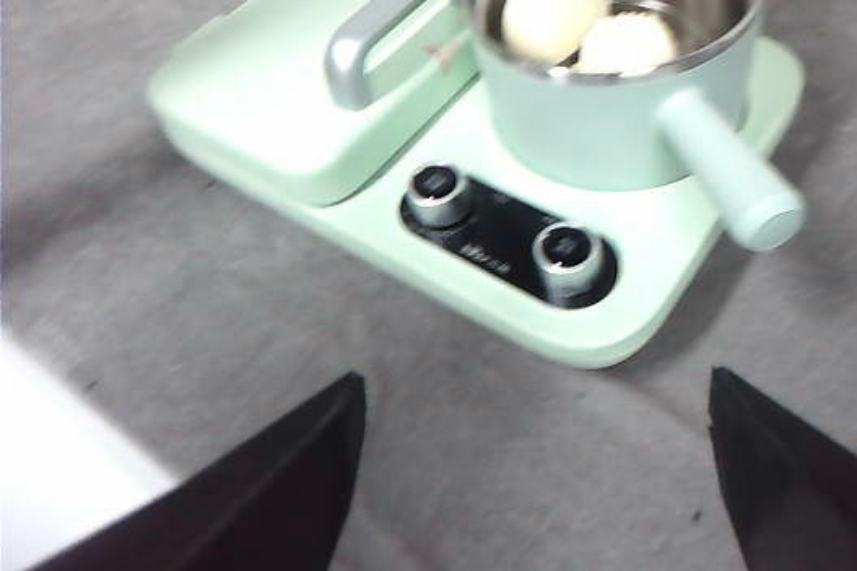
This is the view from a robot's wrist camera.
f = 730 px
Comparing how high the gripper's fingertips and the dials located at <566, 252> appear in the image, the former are lower.
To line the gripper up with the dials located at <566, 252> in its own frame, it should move 16 mm right and 74 mm down.
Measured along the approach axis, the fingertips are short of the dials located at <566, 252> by 227 mm.
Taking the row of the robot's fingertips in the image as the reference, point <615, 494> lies below it.
